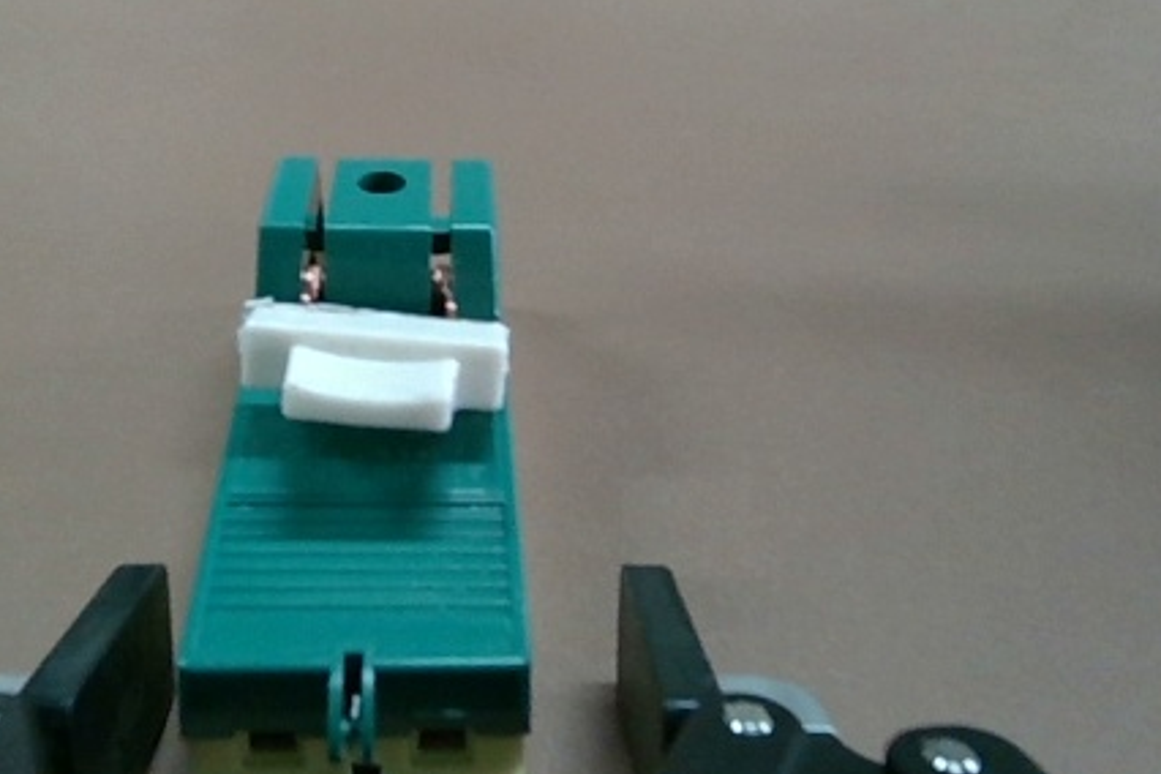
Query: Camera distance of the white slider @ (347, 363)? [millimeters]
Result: 148 millimeters.
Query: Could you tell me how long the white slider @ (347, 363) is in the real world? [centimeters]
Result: 3.8 centimeters.
